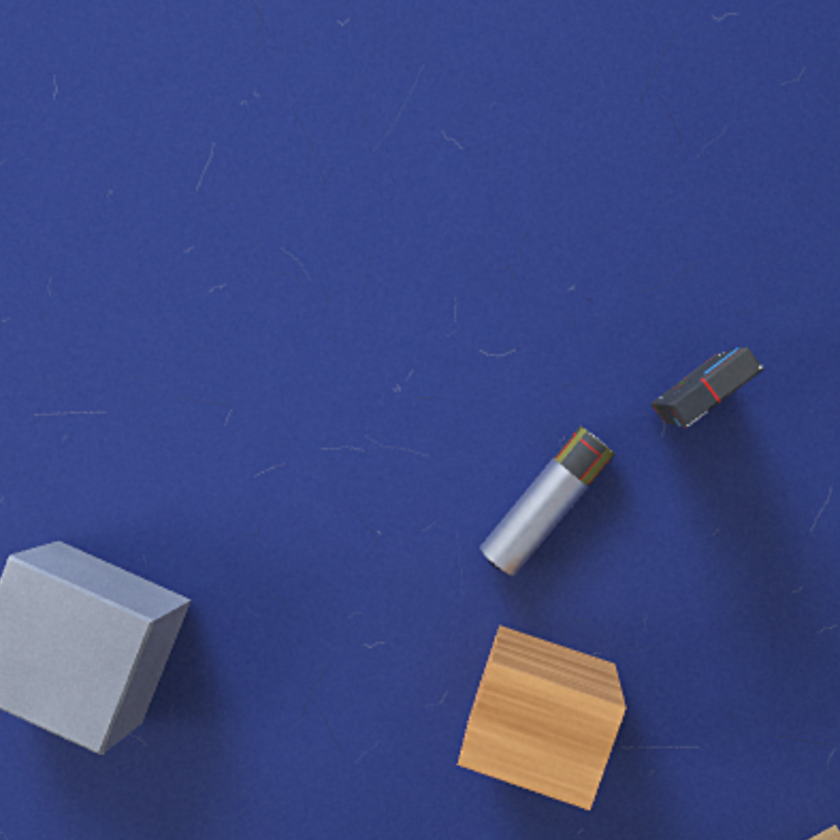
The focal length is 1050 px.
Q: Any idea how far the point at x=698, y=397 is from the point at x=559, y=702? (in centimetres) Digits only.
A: 9.2
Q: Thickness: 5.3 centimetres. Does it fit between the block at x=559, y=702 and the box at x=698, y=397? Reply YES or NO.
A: YES
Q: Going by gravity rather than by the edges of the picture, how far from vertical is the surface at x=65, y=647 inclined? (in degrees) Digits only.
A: 90
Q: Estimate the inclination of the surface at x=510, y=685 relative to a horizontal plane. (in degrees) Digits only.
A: 0
